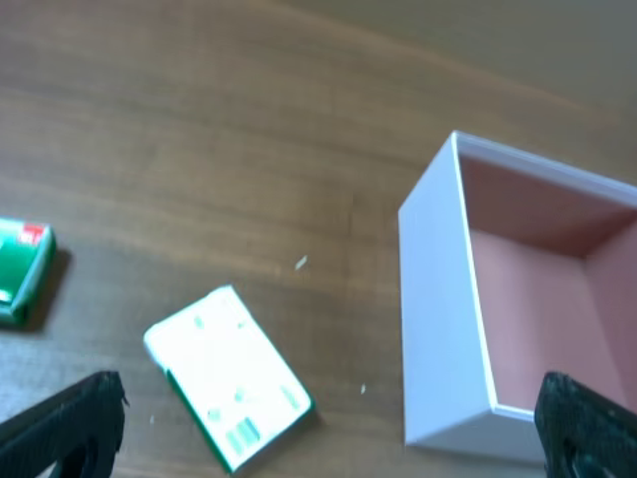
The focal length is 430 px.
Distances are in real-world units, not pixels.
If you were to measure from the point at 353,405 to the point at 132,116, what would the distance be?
11.08 inches

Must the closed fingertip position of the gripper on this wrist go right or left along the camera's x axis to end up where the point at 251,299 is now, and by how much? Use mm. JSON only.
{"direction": "left", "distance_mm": 47}

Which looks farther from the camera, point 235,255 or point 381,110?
point 381,110

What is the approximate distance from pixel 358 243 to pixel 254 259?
85 millimetres

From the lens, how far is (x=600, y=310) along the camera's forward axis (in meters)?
0.366

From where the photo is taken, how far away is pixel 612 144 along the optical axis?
0.553 m

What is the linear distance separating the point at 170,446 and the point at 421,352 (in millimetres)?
154

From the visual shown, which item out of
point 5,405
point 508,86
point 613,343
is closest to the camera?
point 5,405

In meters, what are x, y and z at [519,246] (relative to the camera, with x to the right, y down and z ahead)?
(0.185, 0.007, 0.388)

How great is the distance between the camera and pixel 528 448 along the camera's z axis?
242 millimetres

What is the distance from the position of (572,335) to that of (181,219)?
0.324 m

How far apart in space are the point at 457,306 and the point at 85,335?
0.697 ft

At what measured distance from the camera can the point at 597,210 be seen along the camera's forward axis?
34.5 cm

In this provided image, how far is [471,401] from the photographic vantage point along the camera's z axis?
0.206 m

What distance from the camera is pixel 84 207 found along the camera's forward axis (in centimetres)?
29.6

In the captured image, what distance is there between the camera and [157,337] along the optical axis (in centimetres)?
23.3

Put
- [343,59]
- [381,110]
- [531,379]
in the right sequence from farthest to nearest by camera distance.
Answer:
[343,59]
[381,110]
[531,379]

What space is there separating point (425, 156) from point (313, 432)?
0.941 feet

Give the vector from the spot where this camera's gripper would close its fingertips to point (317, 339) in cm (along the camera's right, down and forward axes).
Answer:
(-0.2, 3.3, 19.1)

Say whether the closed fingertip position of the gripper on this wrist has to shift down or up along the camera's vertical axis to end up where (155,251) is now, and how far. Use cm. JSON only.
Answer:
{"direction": "up", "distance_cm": 2.5}

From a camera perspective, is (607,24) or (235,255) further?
(607,24)

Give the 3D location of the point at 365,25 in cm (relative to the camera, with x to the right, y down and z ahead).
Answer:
(6.0, -26.8, 53.9)

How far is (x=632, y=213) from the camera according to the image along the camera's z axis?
1.125ft

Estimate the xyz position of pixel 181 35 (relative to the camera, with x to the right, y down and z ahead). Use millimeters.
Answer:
(-137, -203, 433)

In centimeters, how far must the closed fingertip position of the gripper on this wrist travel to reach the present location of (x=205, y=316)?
16.5

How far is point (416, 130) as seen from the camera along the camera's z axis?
44.9cm

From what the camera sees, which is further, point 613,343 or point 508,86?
point 508,86
